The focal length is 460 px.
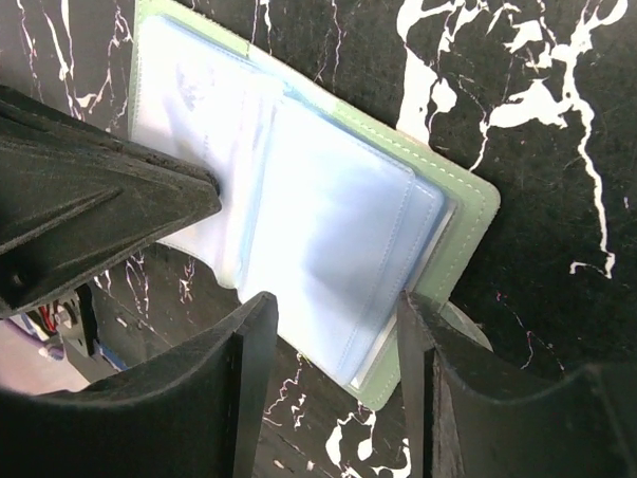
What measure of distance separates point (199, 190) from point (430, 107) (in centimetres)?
9.3

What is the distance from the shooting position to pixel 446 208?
0.426ft

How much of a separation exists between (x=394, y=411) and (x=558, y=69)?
5.27 inches

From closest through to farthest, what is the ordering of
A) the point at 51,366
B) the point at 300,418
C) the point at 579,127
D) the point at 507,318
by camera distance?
the point at 579,127, the point at 507,318, the point at 300,418, the point at 51,366

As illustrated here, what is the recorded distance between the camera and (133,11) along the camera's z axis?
0.199 meters

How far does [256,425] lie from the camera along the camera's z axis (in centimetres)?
12.1

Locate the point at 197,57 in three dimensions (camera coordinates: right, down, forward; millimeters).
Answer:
(-43, -65, 170)

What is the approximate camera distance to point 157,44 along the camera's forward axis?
0.182 meters

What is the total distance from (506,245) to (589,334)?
1.29 inches

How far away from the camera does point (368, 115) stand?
141mm

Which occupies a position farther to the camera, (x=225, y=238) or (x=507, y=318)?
(x=225, y=238)

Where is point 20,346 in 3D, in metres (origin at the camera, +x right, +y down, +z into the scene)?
(-0.321, 0.116, 0.520)

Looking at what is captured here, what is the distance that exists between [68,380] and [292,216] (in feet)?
1.277

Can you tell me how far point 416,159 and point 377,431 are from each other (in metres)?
0.118

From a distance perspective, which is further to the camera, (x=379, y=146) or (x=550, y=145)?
(x=379, y=146)

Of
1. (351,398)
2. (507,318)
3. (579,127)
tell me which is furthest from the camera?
(351,398)

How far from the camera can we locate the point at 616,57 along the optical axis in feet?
0.313

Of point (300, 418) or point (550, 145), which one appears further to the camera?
point (300, 418)

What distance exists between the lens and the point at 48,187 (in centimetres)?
15.9

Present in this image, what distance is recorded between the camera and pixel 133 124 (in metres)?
0.209

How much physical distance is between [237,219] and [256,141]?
0.116ft

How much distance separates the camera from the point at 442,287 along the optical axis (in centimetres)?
14.0

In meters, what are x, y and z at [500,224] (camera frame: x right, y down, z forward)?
(0.051, -0.004, 0.125)
